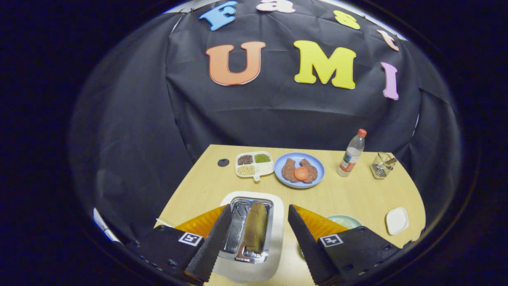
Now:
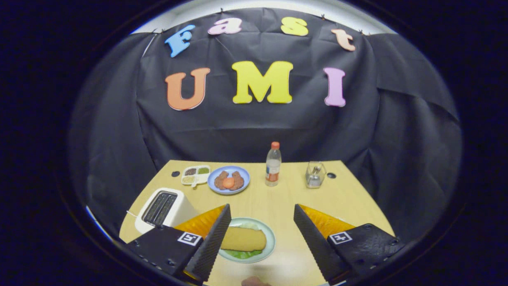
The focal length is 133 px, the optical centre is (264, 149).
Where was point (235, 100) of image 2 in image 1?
[297, 79]
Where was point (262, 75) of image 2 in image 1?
[327, 57]
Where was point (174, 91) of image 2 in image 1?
[219, 64]
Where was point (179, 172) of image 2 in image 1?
[227, 160]
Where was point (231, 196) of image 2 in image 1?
[307, 189]
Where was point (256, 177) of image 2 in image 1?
[327, 167]
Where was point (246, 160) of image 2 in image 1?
[306, 146]
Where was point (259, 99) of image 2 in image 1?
[324, 81]
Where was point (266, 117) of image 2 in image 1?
[329, 101]
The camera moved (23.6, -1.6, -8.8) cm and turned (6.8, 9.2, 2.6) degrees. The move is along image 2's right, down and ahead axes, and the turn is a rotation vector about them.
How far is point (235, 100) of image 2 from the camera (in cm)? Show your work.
Same point in image 1: (297, 79)
Lens distortion: too large to triangulate
Depth ≈ 73.5 cm
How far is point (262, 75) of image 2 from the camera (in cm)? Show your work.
Same point in image 1: (327, 57)
Lens distortion: too large to triangulate
Depth ≈ 67.2 cm
